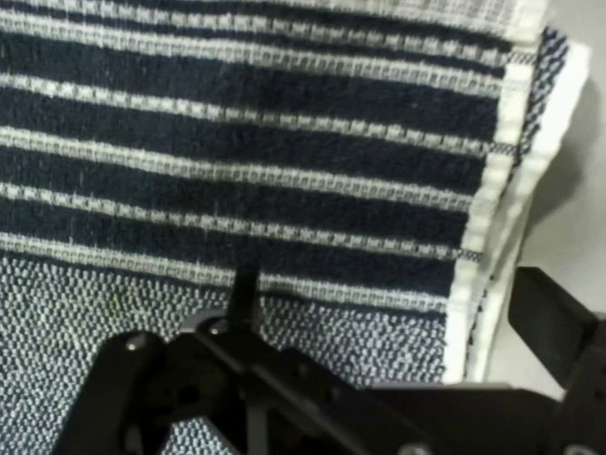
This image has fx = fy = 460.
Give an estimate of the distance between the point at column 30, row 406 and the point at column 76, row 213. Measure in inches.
About 3.3 inches.
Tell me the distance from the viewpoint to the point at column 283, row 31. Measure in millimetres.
About 142 millimetres.
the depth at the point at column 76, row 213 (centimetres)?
About 16.6 centimetres.
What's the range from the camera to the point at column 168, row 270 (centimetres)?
About 16.9 centimetres.
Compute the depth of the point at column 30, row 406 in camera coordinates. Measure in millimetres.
About 185 millimetres.
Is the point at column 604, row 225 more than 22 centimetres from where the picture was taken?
No.
